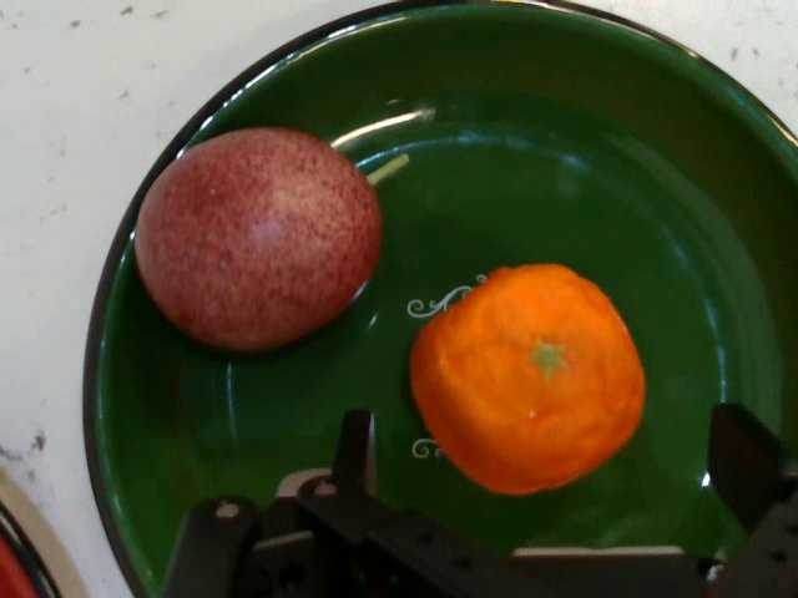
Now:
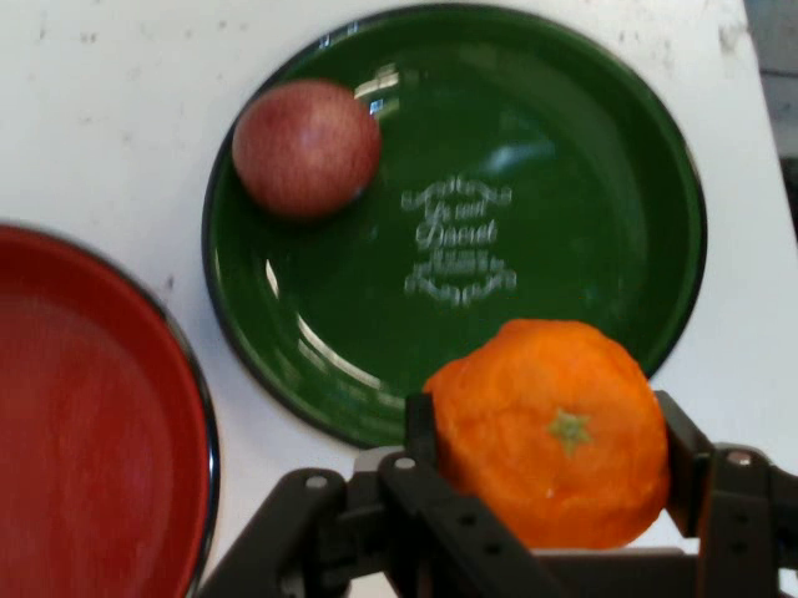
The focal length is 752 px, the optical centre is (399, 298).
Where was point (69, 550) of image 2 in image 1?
out of view
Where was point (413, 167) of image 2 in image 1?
[424, 258]
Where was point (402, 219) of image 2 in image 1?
[407, 341]
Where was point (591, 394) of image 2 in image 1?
moved
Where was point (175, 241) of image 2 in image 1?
[48, 370]
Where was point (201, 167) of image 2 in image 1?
[92, 249]
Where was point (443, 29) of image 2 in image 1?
[475, 46]
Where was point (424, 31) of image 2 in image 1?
[446, 49]
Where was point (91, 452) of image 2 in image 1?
out of view
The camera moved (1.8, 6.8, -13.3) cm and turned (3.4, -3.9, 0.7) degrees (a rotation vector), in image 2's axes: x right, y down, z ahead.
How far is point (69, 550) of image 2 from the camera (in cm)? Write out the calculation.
Match in image 1: out of view, so can't triangulate
Depth by eye: about 34.2 cm
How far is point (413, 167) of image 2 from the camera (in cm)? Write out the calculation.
Match in image 1: (424, 258)
Lens distortion: small
Corrected for the turn = (424, 258) rotated by (-3.4, 3.9, -0.7) degrees = (475, 302)
Parallax in y = 302 - 167 = 135 px
Pixels from centre = 302 - 298 = 4 px
Depth = (focal length * move down - pixels from centre * move ahead) / parallax = (752 * 6.8 - 4 * (-13.3)) / 135 = (5113.6 - (-53.2)) / 135 = 5166.8 / 135 = 38.3 cm
